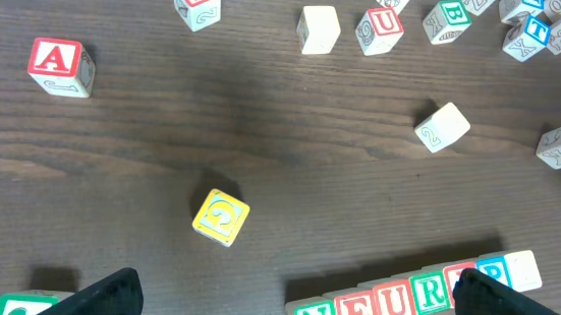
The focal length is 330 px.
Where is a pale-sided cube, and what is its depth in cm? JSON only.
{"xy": [380, 29], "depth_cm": 30.4}
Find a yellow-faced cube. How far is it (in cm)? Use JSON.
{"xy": [222, 215], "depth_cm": 22.6}
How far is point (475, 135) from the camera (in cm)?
33.4
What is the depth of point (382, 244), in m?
0.280
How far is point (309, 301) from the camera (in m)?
0.227
